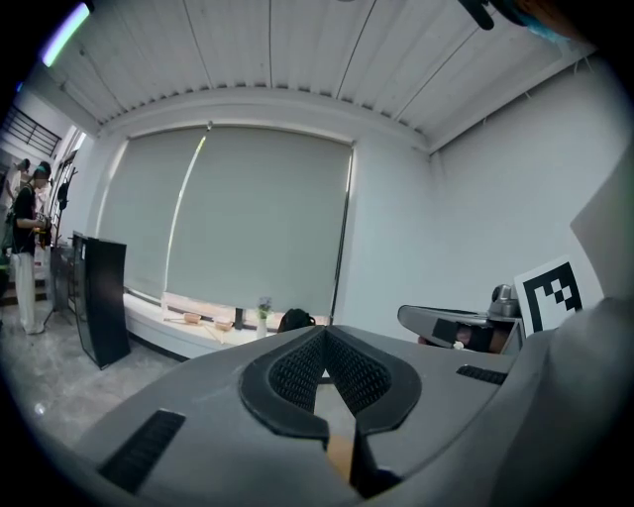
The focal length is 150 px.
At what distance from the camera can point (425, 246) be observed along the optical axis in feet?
4.547

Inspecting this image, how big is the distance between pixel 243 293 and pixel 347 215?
1.214 metres

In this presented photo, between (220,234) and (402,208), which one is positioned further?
(402,208)

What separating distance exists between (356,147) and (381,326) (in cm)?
186.1

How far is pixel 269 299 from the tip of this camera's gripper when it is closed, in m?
1.197

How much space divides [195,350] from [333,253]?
1.542m

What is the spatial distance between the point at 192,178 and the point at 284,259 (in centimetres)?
128.6

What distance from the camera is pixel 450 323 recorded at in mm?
98

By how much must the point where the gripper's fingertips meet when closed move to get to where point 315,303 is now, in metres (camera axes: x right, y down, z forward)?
(-0.063, 0.433, 1.238)

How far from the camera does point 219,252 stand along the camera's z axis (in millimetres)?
1197

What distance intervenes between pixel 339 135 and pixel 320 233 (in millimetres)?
1105

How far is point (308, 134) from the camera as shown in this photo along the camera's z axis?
137.4 centimetres

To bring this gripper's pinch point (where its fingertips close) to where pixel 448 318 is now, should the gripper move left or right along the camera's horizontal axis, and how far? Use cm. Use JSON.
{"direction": "right", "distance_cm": 10.3}

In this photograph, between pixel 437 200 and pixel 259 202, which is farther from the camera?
pixel 437 200

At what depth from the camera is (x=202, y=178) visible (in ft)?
3.846

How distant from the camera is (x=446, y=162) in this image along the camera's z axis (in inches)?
50.30

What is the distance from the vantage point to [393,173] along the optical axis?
134.9 centimetres

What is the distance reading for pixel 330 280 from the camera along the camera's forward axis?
138.1 cm

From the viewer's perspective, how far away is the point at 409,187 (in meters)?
1.378

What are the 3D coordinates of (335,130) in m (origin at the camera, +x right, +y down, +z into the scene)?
(0.146, -1.279, 1.317)

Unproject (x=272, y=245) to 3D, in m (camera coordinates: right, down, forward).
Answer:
(-0.431, -0.057, 1.290)

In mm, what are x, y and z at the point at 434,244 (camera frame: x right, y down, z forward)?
(1239, -81, 1415)

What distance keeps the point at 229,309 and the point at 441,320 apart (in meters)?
1.680

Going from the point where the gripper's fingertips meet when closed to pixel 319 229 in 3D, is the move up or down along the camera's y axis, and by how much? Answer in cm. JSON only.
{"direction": "up", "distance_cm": 26.0}
